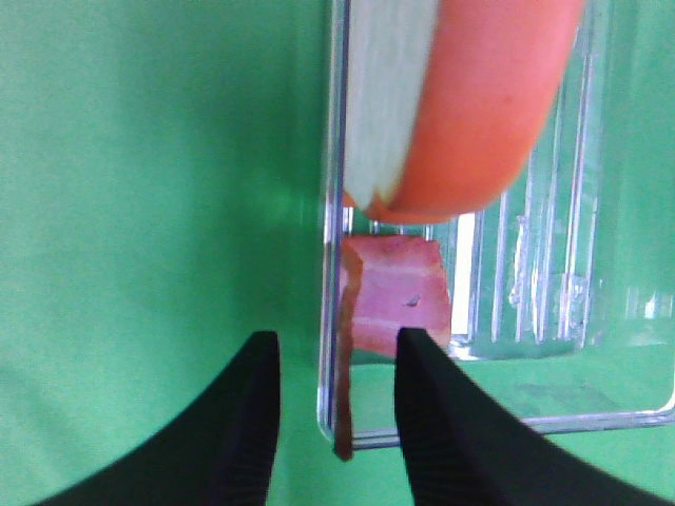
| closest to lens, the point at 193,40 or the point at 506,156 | point at 506,156 |
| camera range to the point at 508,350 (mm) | 222 |
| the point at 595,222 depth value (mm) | 224 |
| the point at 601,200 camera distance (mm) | 224 |
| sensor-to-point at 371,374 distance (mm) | 207 |
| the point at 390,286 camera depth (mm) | 203 |
